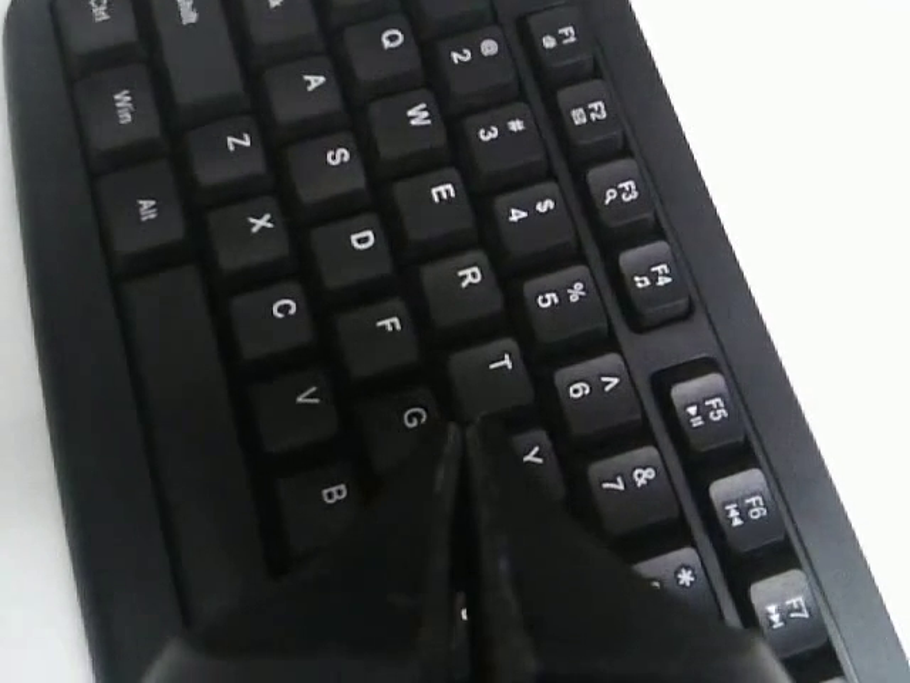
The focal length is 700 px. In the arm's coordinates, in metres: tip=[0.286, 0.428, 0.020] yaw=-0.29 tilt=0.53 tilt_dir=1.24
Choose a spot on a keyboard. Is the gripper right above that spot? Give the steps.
Keyboard: at (356, 242)
Where the gripper would land: (458, 501)
Error right in the picture ≈ -0.022 m
Error up in the picture ≈ 0.052 m
Picture right, in the arm's axes = (cos(yaw), sin(yaw)) = (cos(-0.29), sin(-0.29)) = (0.958, -0.286)
Picture up, in the arm's axes = (-sin(yaw), cos(yaw)) = (0.286, 0.958)
Move = error right × picture right + error up × picture up = -0.022 × (0.958, -0.286) + 0.052 × (0.286, 0.958) = (-0.006, 0.056) m
New position = tip + move = (0.286, 0.428) + (-0.006, 0.056) = (0.280, 0.484) m
Length of the move = √((-0.006)² + 0.056²) = 0.056 m
Lined up (within 0.02 m)? 0.056 ≥ 0.02, so no
